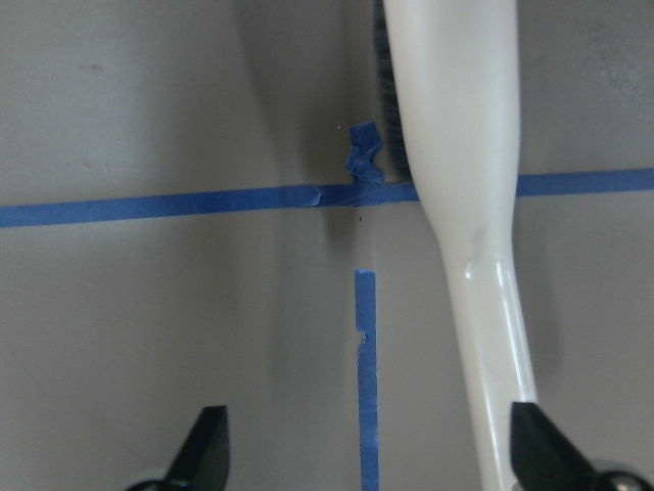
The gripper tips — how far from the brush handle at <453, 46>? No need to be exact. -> about 12 cm
